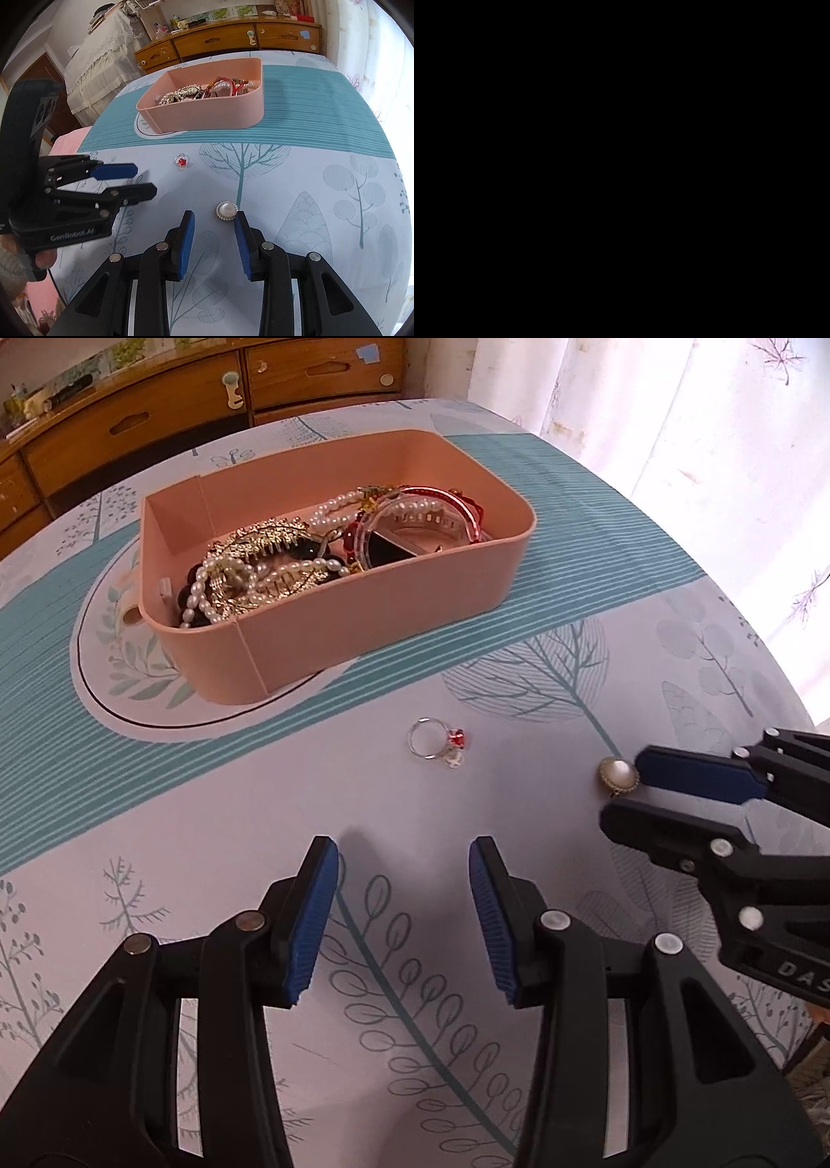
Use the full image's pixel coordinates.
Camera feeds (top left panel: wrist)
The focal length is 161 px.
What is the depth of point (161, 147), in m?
0.224
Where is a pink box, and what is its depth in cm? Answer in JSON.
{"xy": [207, 114], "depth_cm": 19.1}
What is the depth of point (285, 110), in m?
0.200
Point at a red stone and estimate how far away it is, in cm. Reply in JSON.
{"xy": [182, 161], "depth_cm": 19.4}
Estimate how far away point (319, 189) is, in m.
0.135
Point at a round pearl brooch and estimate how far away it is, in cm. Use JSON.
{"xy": [227, 210], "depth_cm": 14.4}
